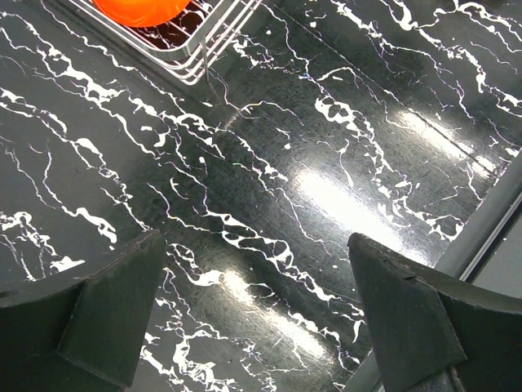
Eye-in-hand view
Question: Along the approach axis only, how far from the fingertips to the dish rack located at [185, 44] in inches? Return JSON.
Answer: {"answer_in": 5.8}

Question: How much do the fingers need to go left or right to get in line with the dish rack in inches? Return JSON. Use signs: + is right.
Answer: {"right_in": -2.1}

